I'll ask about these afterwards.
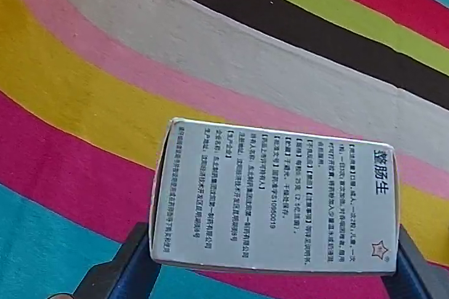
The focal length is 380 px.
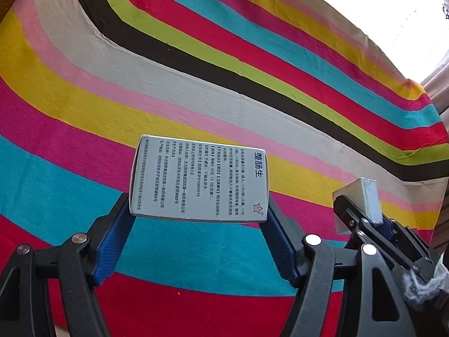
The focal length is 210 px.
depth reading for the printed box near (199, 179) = 9 cm
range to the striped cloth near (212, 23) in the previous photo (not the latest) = 24 cm
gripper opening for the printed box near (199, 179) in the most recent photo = 4 cm
